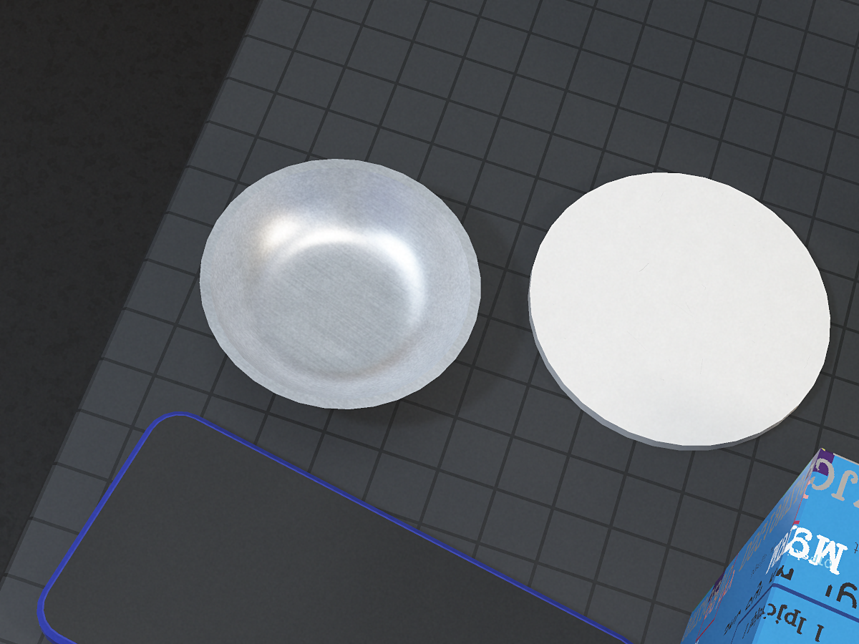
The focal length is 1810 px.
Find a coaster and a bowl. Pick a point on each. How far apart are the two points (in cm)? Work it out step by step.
Coaster: pixel (678, 311), depth ≈ 54.4 cm
Bowl: pixel (340, 283), depth ≈ 53.7 cm
Gap across the image ≈ 10.2 cm
Depth gap = 54.4 - 53.7 = 0.7 cm
Straight-line distance = √(gap across the image² + depth gap²) = √(10.2² + 0.7²) = 10.2 cm
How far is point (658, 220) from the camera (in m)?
0.557
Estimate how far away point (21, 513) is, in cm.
112.4
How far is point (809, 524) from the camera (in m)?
0.387
